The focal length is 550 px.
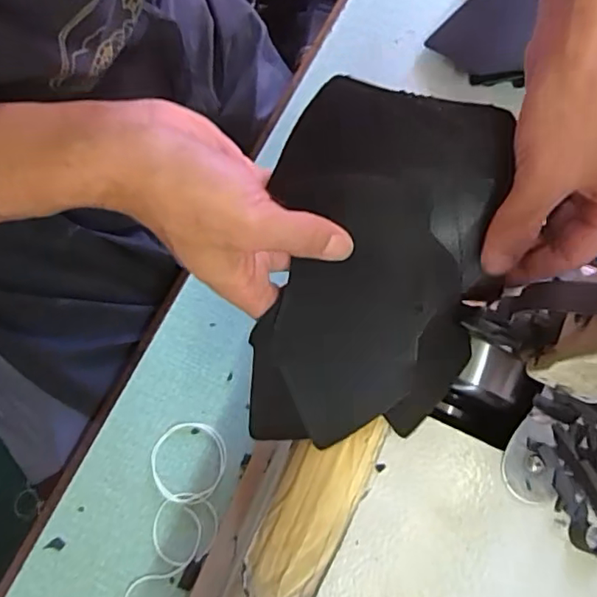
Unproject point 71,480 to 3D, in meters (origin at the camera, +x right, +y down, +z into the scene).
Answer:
(-0.173, 0.140, 0.421)

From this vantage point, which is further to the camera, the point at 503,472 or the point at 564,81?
the point at 503,472

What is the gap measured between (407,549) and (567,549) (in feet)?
0.282

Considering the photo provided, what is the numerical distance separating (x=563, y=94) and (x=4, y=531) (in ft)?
4.663

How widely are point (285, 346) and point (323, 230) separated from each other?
0.065m

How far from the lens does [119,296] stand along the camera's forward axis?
47.0 centimetres

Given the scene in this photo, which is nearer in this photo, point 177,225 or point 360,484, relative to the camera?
point 177,225

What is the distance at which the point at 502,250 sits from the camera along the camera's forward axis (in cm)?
28.3

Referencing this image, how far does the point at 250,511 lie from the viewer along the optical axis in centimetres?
40.2

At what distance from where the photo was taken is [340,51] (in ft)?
1.670

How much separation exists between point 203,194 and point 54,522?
1.018 ft

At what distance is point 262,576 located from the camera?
0.932 feet

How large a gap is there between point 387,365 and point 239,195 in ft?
0.387

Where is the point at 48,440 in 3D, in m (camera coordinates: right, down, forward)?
(-0.210, 0.119, 0.461)

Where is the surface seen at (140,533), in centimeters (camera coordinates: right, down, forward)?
(-12.0, 17.8, 41.6)

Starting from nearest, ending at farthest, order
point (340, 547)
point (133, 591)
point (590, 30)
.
1. point (590, 30)
2. point (340, 547)
3. point (133, 591)

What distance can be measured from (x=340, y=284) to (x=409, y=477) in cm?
10.9

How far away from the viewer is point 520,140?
0.256 meters

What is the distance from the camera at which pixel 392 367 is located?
288 mm

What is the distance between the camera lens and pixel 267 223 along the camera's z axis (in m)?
0.252

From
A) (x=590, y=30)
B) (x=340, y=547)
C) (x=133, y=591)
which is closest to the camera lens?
(x=590, y=30)

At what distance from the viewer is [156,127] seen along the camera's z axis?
9.73 inches

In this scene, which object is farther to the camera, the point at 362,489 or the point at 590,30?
the point at 362,489
